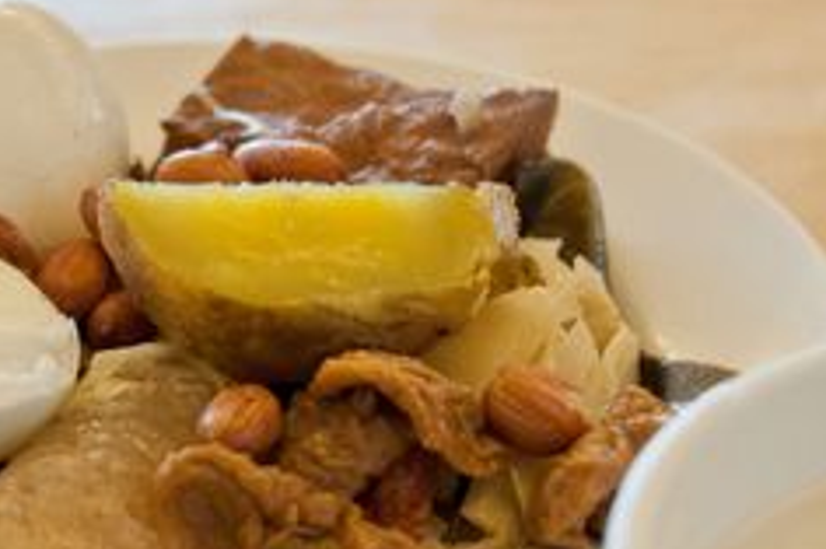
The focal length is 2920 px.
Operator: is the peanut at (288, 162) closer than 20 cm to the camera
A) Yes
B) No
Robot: B) No
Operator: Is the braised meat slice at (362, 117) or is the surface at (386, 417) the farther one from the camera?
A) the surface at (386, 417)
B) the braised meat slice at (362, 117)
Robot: B) the braised meat slice at (362, 117)
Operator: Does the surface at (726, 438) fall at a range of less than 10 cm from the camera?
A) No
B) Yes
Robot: A) No
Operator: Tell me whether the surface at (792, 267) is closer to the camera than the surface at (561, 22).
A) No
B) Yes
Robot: B) Yes
